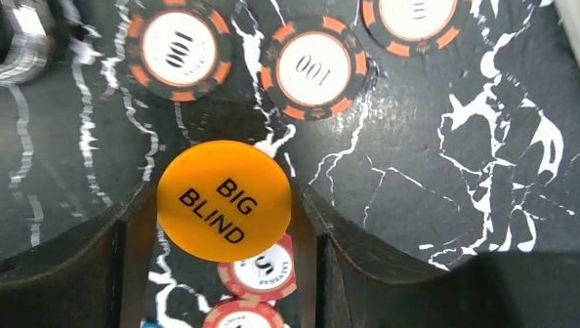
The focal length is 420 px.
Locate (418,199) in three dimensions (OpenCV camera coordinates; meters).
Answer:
(0.054, 0.015, 0.190)

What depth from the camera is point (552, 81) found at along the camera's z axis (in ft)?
0.572

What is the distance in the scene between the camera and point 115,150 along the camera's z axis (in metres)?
0.169

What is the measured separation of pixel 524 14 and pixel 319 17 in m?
0.076

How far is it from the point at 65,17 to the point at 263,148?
0.300 ft

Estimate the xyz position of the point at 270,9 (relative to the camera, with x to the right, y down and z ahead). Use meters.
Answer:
(-0.007, -0.057, 0.154)

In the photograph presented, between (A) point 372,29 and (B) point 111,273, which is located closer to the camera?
(B) point 111,273

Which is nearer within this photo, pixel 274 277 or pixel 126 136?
pixel 126 136

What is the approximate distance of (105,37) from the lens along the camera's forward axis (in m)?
0.152

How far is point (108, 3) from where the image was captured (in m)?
0.147

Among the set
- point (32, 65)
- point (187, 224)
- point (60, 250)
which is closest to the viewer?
point (60, 250)

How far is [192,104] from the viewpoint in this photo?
0.541 ft

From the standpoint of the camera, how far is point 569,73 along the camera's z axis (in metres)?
0.174

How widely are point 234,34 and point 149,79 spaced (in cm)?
3.7

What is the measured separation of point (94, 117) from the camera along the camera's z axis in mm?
163

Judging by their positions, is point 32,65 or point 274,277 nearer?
point 32,65

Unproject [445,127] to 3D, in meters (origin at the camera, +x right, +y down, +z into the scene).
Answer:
(0.062, -0.015, 0.178)

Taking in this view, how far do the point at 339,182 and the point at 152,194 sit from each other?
84 millimetres

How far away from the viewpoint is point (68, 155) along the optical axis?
6.62 inches

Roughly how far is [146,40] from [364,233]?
0.350ft

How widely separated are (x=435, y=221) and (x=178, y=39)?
134 mm

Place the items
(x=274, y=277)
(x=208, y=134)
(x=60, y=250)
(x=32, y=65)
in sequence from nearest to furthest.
(x=60, y=250)
(x=32, y=65)
(x=208, y=134)
(x=274, y=277)

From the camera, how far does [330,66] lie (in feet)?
0.529
